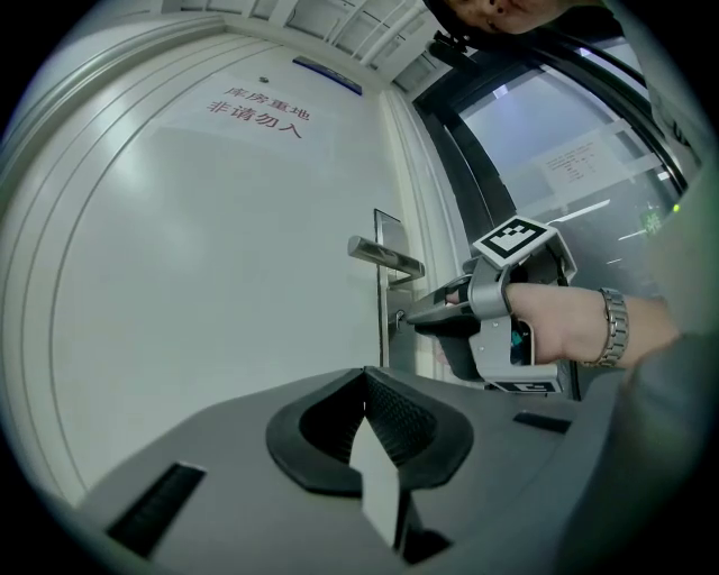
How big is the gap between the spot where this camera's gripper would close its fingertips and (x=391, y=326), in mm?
150

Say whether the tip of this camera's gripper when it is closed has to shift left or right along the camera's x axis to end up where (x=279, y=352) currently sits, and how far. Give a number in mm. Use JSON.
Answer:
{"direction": "left", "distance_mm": 95}

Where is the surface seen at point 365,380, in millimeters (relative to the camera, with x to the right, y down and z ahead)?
(3, 58, 97)

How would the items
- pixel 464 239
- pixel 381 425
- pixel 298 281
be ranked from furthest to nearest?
pixel 464 239
pixel 298 281
pixel 381 425

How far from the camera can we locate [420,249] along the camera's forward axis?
31.3 centimetres

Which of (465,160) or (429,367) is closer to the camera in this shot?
(429,367)

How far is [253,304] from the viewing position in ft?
0.53

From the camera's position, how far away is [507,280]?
4.38 inches

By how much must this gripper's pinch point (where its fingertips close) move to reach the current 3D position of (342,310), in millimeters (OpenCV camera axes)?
(-32, -22, 111)

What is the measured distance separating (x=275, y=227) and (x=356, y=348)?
0.19 metres

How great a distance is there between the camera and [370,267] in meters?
0.26

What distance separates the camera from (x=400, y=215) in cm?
34.5

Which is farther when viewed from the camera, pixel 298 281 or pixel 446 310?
pixel 298 281

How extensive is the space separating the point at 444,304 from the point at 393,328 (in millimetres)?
104

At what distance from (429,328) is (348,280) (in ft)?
0.41

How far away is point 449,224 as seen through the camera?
367 millimetres

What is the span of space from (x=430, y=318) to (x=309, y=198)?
23.2 centimetres

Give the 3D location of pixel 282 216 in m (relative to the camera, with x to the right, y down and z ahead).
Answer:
(-0.100, -0.091, 0.198)

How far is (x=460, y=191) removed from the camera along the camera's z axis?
1.882 feet

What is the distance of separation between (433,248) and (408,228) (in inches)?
2.66

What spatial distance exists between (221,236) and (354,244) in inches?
5.78

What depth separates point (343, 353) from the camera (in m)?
0.21

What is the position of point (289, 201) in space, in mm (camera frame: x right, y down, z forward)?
(-97, -116, 207)

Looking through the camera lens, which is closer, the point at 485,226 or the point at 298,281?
the point at 298,281

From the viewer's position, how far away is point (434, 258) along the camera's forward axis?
319 mm

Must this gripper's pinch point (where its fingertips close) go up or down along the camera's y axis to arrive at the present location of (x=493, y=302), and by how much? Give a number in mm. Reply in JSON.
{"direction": "up", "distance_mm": 41}

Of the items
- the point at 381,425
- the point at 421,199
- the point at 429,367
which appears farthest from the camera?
the point at 421,199
